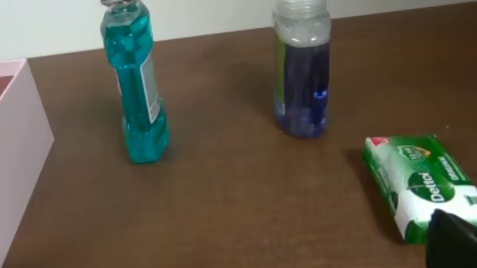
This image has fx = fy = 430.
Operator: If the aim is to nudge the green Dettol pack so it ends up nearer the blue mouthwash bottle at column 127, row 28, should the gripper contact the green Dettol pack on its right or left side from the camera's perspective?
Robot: right
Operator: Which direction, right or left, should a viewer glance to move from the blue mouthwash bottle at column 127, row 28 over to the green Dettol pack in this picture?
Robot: right
